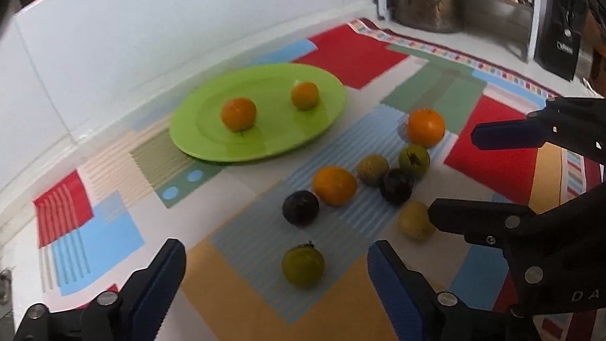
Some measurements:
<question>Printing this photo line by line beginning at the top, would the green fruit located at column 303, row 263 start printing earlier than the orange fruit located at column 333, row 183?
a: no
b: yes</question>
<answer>a</answer>
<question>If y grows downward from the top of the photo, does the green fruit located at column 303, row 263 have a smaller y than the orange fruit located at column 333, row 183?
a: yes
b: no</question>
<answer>b</answer>
